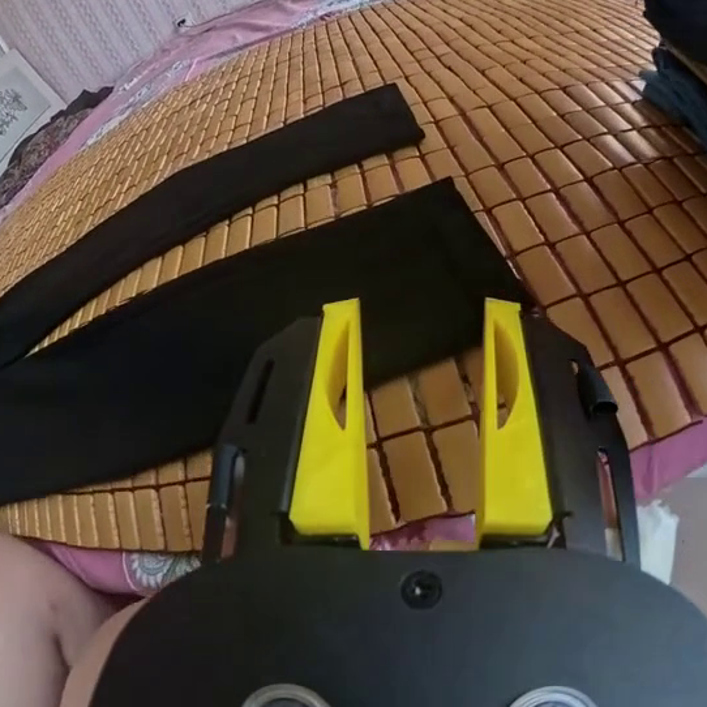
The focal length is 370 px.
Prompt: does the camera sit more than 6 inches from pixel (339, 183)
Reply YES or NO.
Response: YES

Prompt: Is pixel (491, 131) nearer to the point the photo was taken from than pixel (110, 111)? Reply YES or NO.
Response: YES

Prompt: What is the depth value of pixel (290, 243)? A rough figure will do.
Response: 11 inches

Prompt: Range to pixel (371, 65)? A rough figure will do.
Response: 16 inches

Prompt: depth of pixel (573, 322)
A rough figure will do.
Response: 7 inches

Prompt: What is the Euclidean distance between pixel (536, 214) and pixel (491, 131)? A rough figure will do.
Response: 4 inches

